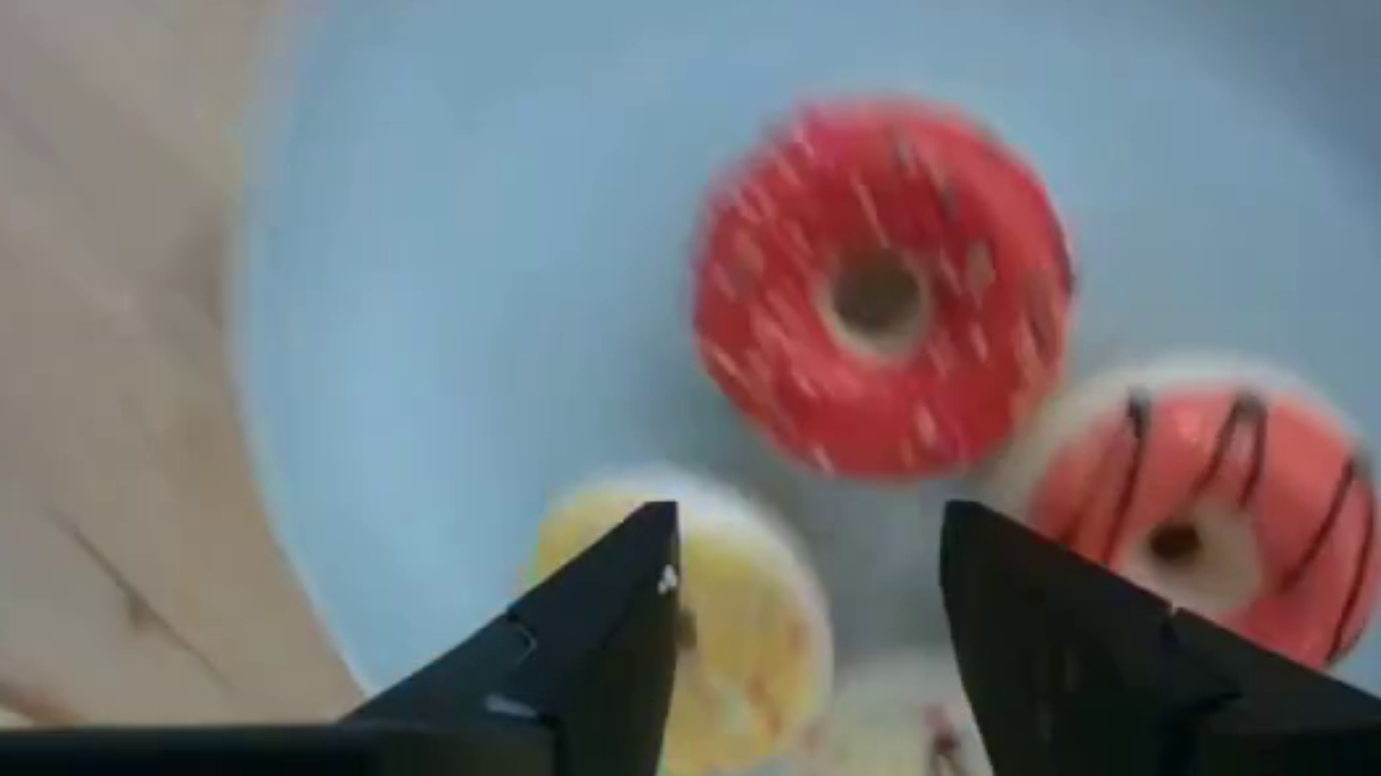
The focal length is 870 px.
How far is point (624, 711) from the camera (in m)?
0.08
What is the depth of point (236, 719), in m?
0.17
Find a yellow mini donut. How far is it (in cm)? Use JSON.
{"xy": [753, 674], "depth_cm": 11.9}
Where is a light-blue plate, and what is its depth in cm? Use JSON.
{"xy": [1292, 101], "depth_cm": 11.0}
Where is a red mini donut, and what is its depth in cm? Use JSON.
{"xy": [883, 265], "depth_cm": 10.9}
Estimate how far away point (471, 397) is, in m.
0.14
